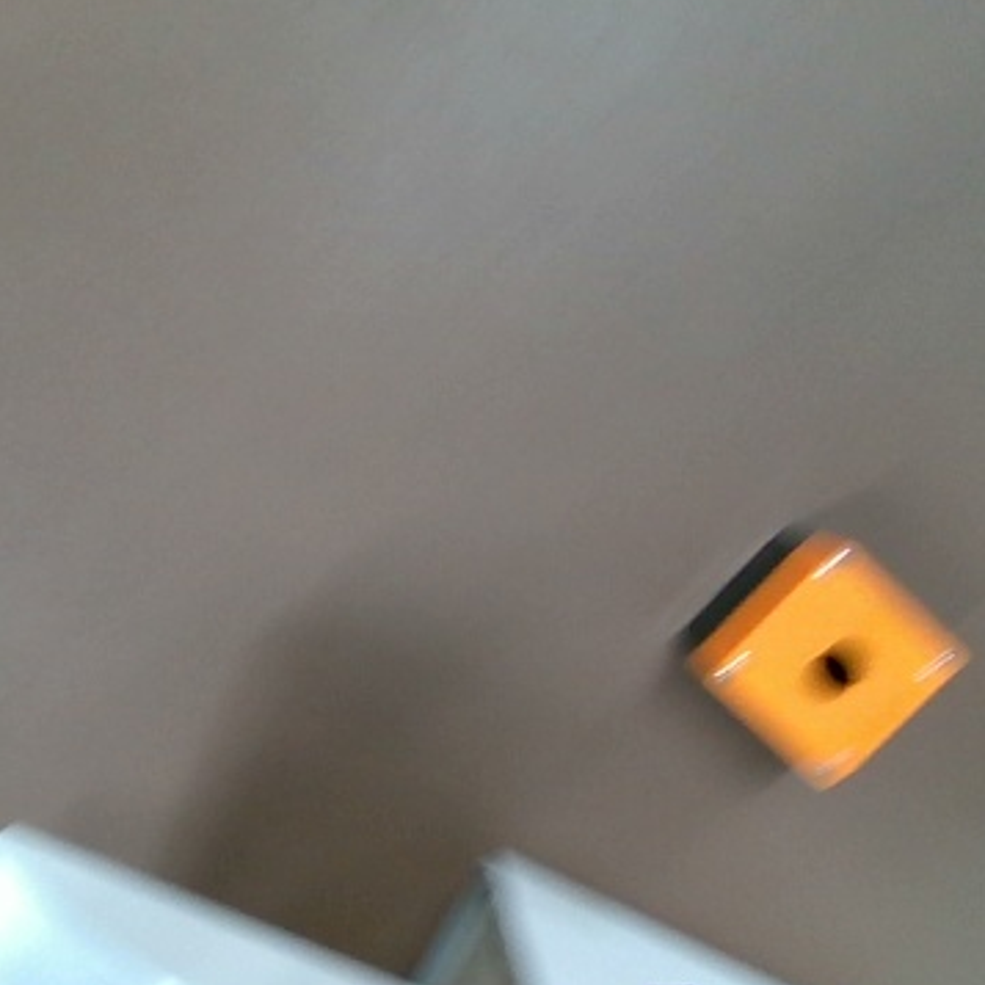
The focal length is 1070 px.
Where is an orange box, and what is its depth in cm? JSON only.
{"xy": [815, 647], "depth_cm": 44.7}
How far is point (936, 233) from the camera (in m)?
0.468
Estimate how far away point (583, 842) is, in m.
0.530
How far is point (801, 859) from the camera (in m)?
0.535
